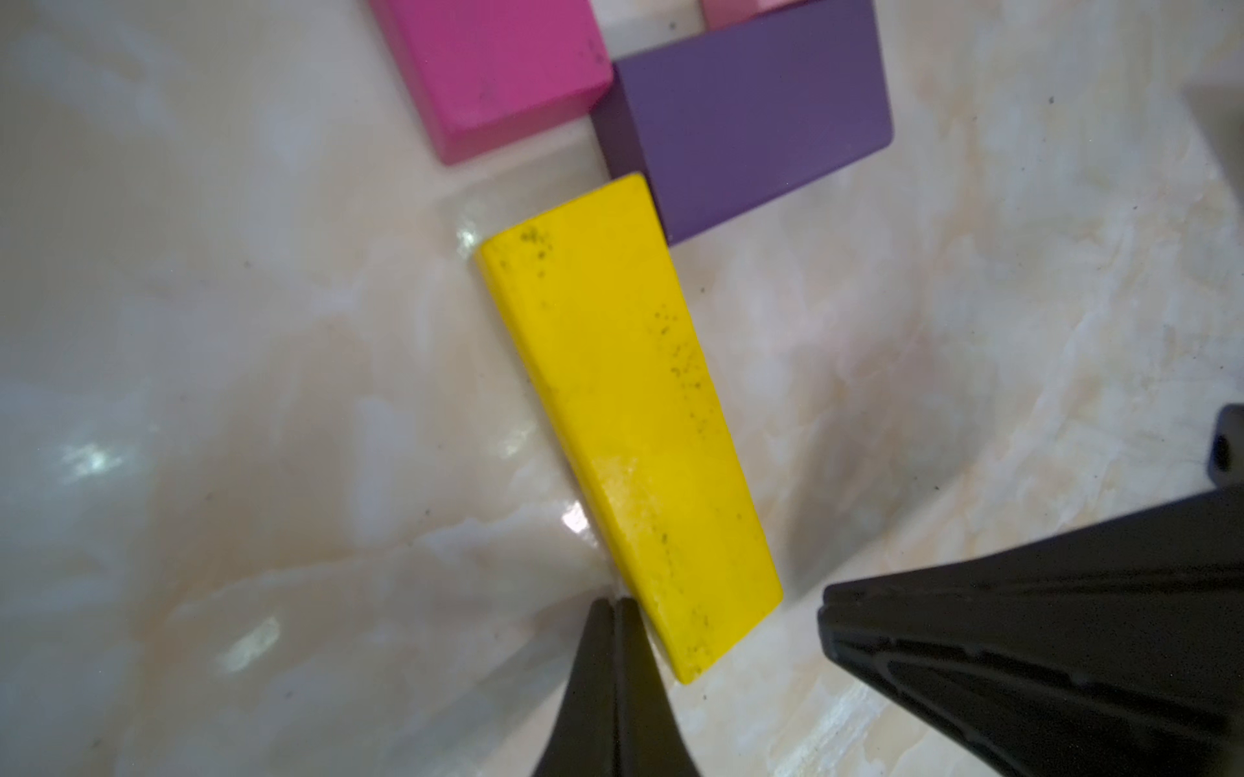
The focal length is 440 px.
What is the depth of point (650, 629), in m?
0.092
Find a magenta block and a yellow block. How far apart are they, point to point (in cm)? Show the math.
Magenta block: pixel (503, 66), depth ≈ 6.3 cm
Yellow block: pixel (580, 276), depth ≈ 7.0 cm
Difference in the image plane ≈ 2.9 cm
Depth difference = 7.0 - 6.3 = 0.7 cm
Distance = sqrt(difference in the image plane^2 + depth difference^2) = sqrt(2.9^2 + 0.7^2) = 3.0 cm
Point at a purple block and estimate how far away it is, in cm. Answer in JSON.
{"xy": [740, 111], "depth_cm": 8.1}
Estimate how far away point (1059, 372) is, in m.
0.161
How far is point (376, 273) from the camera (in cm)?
7.3
